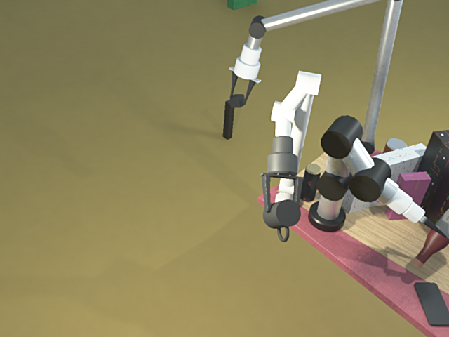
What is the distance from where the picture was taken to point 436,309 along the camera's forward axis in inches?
54.34

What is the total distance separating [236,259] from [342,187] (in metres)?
0.949

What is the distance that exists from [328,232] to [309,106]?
0.470 meters

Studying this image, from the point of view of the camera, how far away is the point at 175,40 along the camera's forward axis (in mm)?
3963

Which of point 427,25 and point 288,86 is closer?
point 288,86

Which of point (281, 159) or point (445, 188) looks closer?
point (281, 159)

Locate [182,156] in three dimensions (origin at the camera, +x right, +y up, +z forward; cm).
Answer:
(-24.3, 7.0, 284.5)

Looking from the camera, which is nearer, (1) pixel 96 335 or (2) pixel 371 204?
(2) pixel 371 204

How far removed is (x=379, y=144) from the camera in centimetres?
304.9

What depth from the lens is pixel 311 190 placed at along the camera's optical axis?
165.4 cm

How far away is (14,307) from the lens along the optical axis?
6.651 ft

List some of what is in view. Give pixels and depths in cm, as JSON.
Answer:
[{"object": "can", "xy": [310, 182], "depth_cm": 163.3}, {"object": "bottle", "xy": [433, 241], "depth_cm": 140.4}]

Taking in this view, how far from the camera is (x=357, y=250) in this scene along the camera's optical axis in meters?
1.540

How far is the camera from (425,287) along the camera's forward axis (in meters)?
1.438

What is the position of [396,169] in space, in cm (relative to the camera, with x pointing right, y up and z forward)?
(56.2, -0.3, 162.2)

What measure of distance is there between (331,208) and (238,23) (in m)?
3.065

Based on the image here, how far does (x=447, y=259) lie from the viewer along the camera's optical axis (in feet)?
5.041

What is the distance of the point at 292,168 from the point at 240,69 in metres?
0.558
